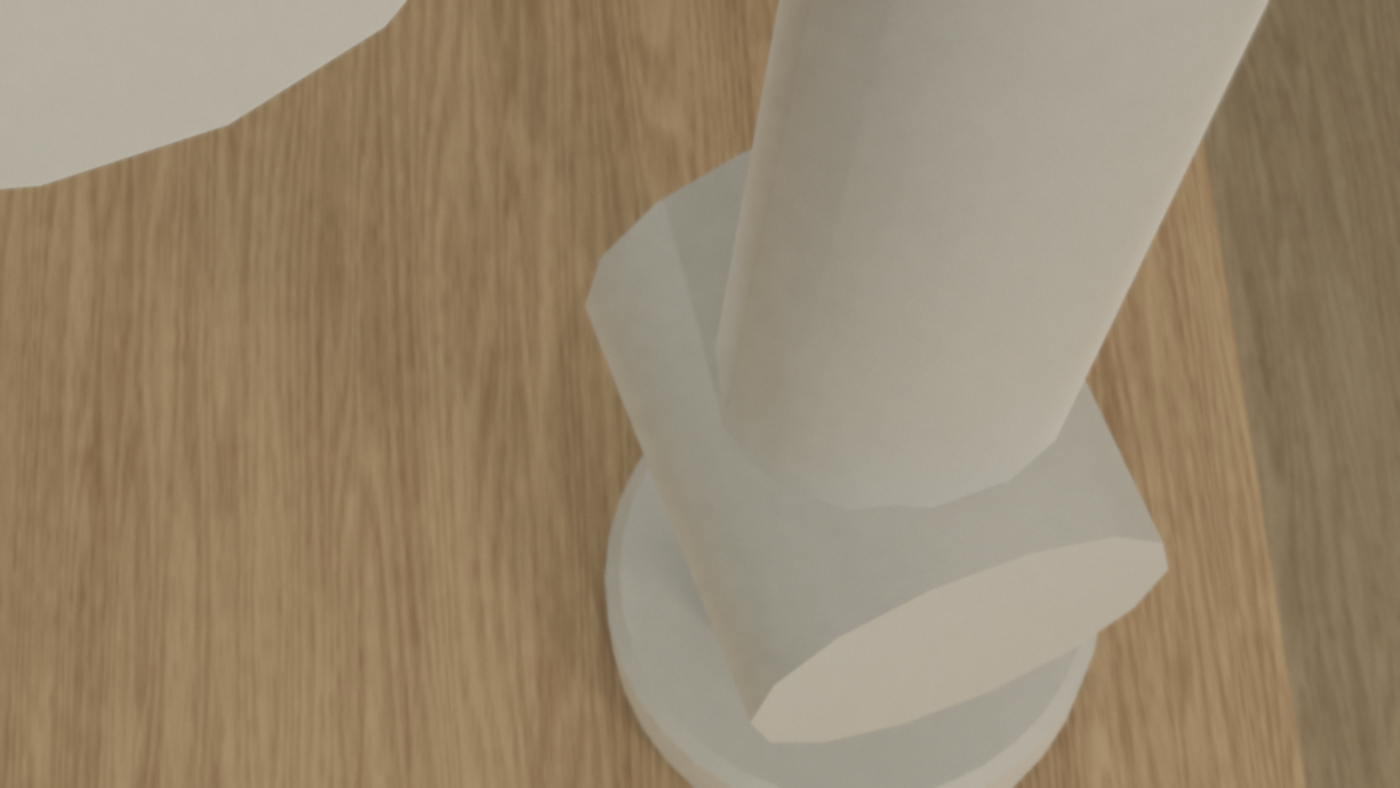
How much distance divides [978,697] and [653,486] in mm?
102

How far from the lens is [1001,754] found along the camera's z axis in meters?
0.660

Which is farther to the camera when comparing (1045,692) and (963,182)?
(1045,692)

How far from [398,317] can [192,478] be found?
0.244 ft

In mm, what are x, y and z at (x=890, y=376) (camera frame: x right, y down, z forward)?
(35, -3, 482)

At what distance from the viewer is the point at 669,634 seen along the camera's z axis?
67.4 cm

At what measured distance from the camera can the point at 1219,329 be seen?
0.744 metres

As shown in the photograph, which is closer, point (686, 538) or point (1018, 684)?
point (686, 538)

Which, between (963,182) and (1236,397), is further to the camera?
(1236,397)

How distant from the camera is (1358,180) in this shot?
1.827 meters

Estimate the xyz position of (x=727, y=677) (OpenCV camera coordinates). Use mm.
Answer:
(7, 73, 669)

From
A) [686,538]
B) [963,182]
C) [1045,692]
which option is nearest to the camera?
[963,182]

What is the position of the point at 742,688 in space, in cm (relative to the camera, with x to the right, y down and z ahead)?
(0.9, 6.4, 56.7)

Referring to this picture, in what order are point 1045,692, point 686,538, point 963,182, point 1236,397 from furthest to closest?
point 1236,397, point 1045,692, point 686,538, point 963,182

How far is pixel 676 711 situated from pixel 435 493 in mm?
106

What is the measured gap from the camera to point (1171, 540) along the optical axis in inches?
28.29

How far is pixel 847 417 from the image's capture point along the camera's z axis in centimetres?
50.5

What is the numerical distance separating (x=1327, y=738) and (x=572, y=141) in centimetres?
104.3

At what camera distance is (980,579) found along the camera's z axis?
21.05 inches

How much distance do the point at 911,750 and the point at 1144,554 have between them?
0.393 feet

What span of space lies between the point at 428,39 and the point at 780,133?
1.155ft

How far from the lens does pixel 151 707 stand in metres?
0.704

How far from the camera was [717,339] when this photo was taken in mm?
557
